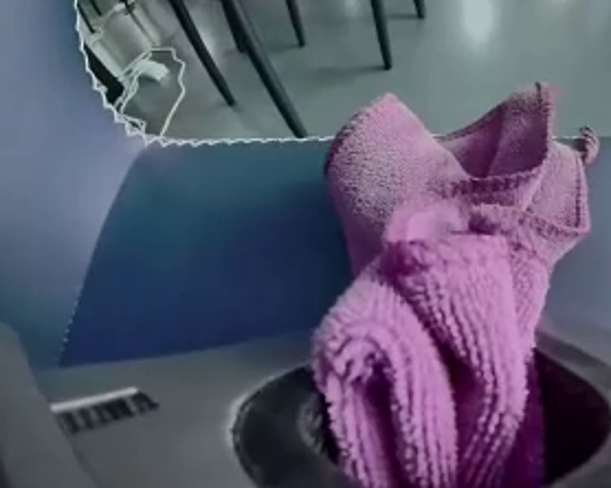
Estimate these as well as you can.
The real-world distance between the spot at pixel [278, 218] and the spot at pixel [500, 97] is approximately 73.0 cm.
The spot at pixel [183, 245] and the spot at pixel [269, 216] are 4.6 cm apart.
The distance of the spot at pixel [278, 62] from the spot at pixel [225, 258] is about 99.7 cm.
In camera coordinates, the spot at pixel [183, 245] has a depth of 17.8 cm.
